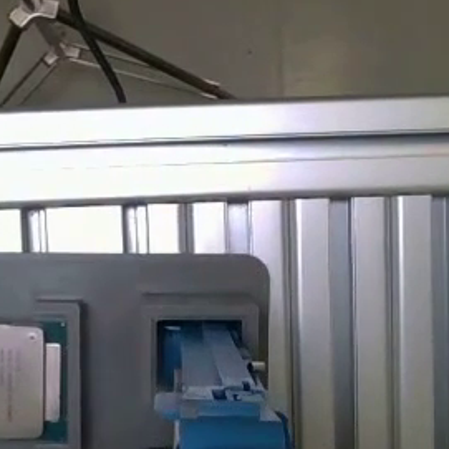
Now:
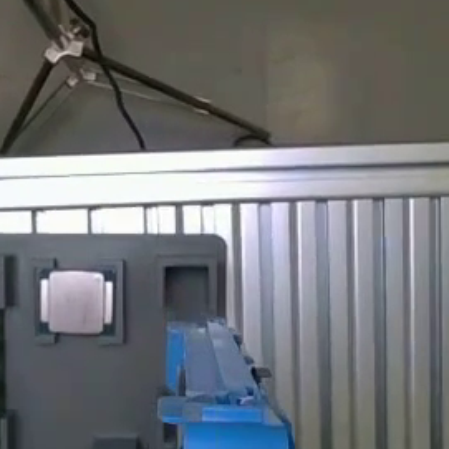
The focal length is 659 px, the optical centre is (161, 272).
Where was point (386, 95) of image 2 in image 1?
[427, 80]
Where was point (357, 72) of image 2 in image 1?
[391, 53]
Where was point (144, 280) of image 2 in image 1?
[121, 335]
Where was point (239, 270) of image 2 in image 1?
[287, 316]
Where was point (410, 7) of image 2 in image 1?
out of view
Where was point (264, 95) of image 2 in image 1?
[282, 80]
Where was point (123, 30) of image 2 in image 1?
[114, 3]
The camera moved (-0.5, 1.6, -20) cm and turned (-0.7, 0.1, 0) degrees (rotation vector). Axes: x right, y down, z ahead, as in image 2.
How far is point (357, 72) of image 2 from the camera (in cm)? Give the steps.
Match in image 1: (391, 53)
Lens distortion: small
Corrected for the turn = (391, 53) rotated by (0.7, -0.1, 0) degrees = (391, 44)
Shift in x = 391 − 357 = 34 px
Pixels from centre = 391 − 161 = 230 px
Depth = (focal length × move right − pixels from centre × move ahead) ÷ shift = (659 × (-0.5) − 230 × (-20)) ÷ 34 = (-329.5 − (-4600)) ÷ 34 = 4270.5 ÷ 34 = 125.6 cm
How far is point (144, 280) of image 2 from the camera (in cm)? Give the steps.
Match in image 1: (121, 335)
Lens distortion: small
Corrected for the turn = (121, 335) rotated by (0.7, -0.1, 0) degrees = (120, 327)
Shift in y = 327 − 280 = 47 px
Pixels from centre = 327 − 272 = 55 px
Depth = (focal length × move down − pixels from centre × move ahead) ÷ shift = (659 × 1.6 − 55 × (-20)) ÷ 47 = (1054.4 − (-1100)) ÷ 47 = 2154.4 ÷ 47 = 45.8 cm
